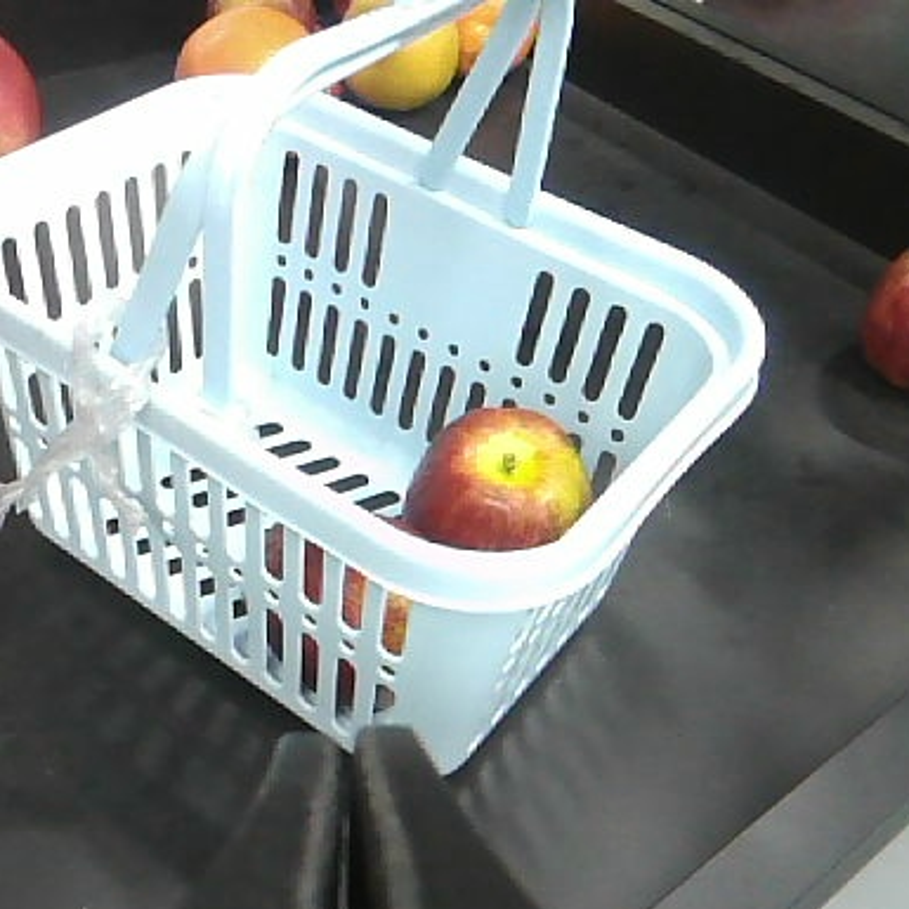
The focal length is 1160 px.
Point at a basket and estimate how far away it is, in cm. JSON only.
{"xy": [237, 289], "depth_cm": 32.4}
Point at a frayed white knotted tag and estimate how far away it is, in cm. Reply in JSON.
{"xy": [109, 400], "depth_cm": 34.9}
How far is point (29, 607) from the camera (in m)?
0.483
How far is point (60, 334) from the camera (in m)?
0.371
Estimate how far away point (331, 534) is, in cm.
33.4
